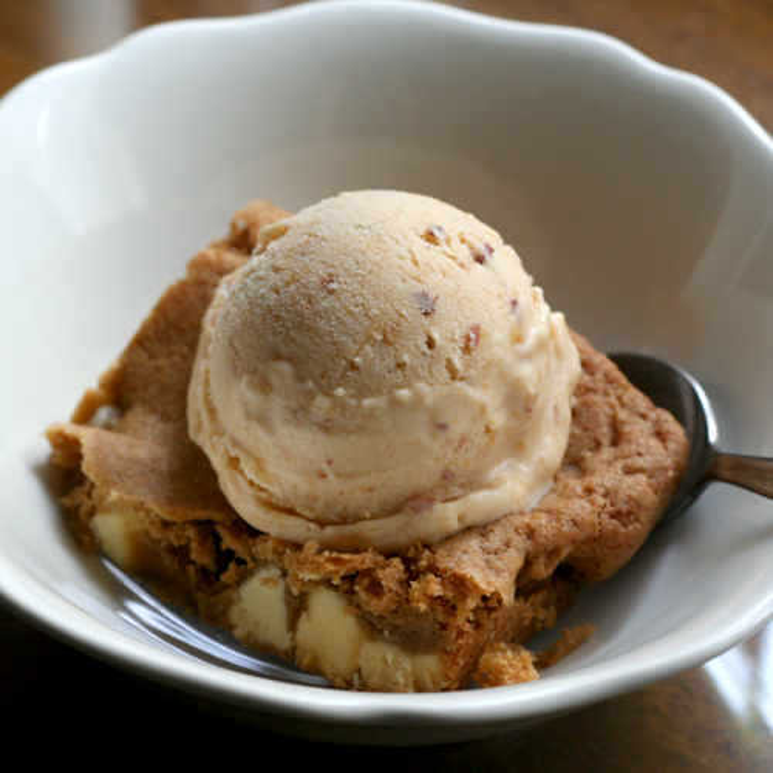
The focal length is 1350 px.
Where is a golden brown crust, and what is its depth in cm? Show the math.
Pixel: (373, 583)
Endpoints: (48, 435), (637, 546)
Apparent size = sqrt((637 - 48)**2 + (546 - 435)**2) = 599 px
Actual size ~ 9.2 cm
Depth = focal length * actual size / apparent size = 1350 * 9.2 / 599 = 20.7 cm
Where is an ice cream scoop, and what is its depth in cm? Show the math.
Pixel: (381, 376)
Endpoints: (189, 391), (575, 360)
Apparent size = sqrt((575 - 189)**2 + (391 - 360)**2) = 387 px
Actual size ~ 5.6 cm
Depth = focal length * actual size / apparent size = 1350 * 5.6 / 387 = 19.5 cm
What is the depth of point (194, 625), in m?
0.212
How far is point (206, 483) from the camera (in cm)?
21.0
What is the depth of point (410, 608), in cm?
19.0
